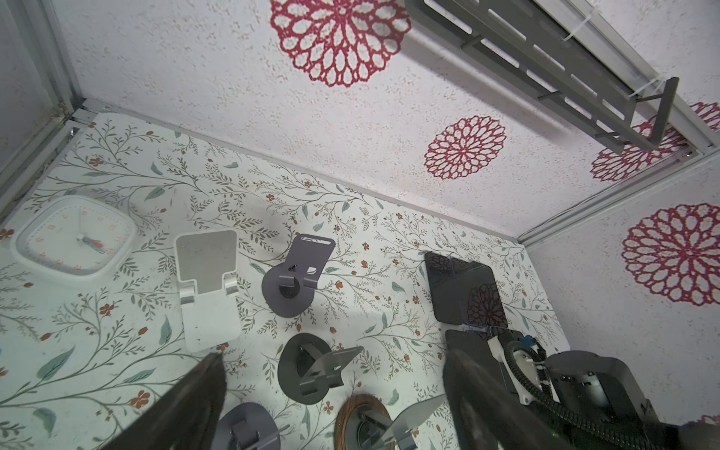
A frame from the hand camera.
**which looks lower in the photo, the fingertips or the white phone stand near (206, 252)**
the fingertips

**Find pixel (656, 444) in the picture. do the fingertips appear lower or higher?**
higher

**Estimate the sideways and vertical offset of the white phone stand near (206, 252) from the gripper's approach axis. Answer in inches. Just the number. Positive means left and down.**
5.9, 2.6

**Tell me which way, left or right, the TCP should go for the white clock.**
left

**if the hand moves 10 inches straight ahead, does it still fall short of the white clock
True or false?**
false

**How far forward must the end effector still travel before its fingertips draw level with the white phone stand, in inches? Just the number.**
6.8

